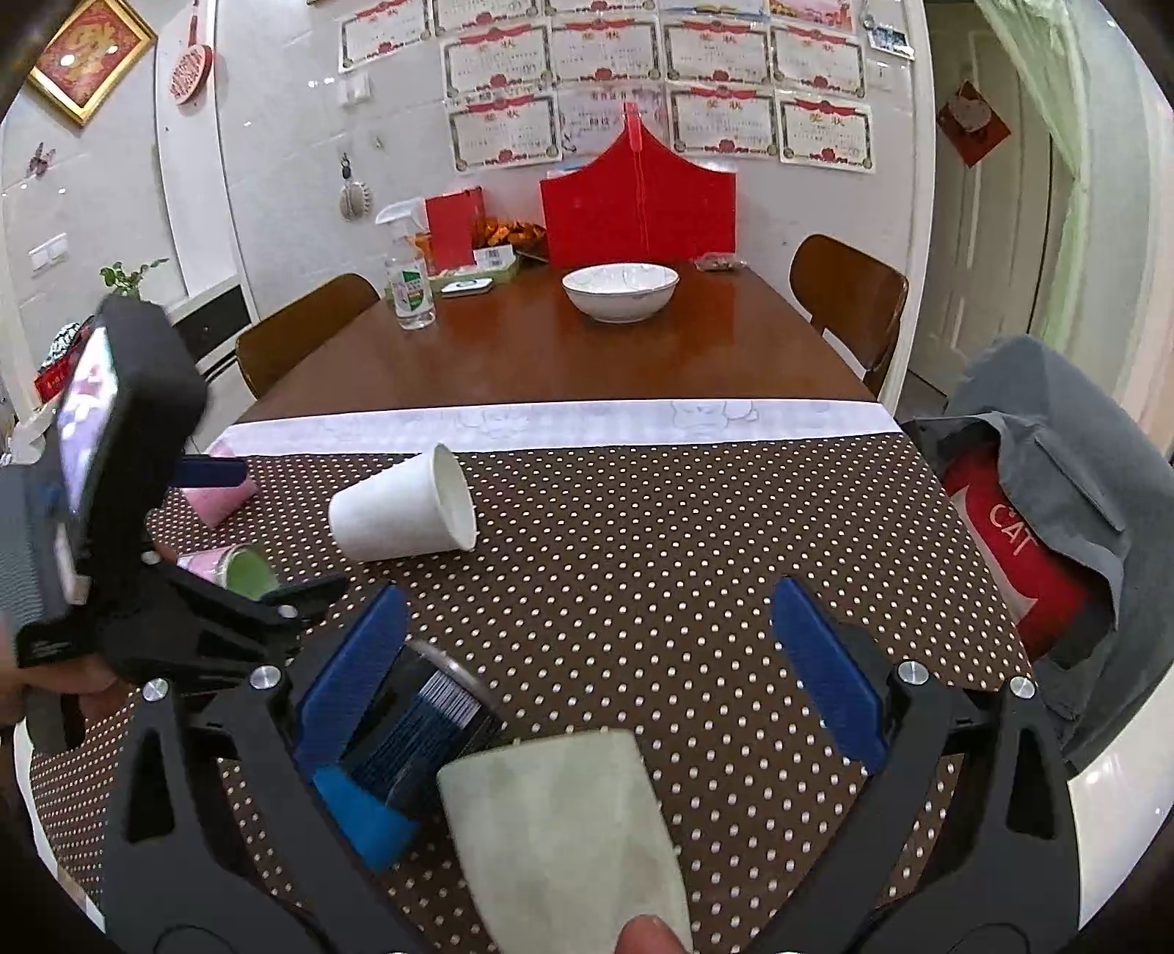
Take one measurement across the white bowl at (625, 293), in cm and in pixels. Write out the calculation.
Physical size ≈ 14.6 cm
Edges: (566, 293), (673, 293)
Size in the image = 673 − 566 = 107 px
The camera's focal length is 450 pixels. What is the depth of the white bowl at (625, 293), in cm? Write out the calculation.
Depth = focal length × physical size / size in the image = 450 × 14.6 / 107 = 61.4 cm
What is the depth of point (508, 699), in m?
0.21
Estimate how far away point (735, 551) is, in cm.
27.8
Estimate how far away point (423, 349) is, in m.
0.61
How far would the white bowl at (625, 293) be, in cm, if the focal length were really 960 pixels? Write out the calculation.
Depth = focal length × physical size / size in the image = 960 × 14.6 / 107 = 131.0 cm
